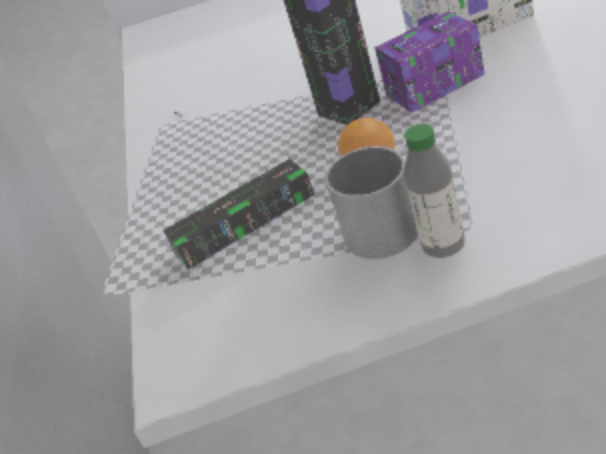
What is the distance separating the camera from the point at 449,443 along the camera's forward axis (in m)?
1.570

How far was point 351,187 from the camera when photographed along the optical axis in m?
0.927

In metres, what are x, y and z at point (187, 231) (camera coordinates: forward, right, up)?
(0.962, -0.135, -0.003)

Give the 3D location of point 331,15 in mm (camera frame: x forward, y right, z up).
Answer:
(1017, 36, 273)

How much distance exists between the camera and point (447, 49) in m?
1.067

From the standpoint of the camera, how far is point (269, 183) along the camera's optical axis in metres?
0.991

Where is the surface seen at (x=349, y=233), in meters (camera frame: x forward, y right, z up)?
(0.886, 0.051, -0.006)

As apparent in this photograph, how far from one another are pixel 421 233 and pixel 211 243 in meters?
0.257

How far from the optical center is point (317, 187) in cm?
102.4

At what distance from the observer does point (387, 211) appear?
853mm

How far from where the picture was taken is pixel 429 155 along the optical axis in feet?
2.604

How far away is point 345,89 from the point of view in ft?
3.541

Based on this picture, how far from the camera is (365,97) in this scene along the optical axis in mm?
1113
